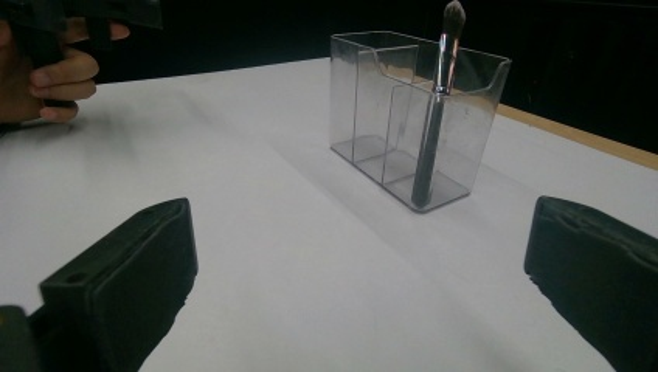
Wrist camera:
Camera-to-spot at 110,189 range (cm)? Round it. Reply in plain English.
Looks like 26 centimetres.
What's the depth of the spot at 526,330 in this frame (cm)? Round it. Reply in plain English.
Approximately 17 centimetres.
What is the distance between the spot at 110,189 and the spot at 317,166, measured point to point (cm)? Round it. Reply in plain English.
About 16 centimetres, straight-line.
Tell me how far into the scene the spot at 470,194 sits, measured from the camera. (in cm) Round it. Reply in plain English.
That's 27 centimetres.
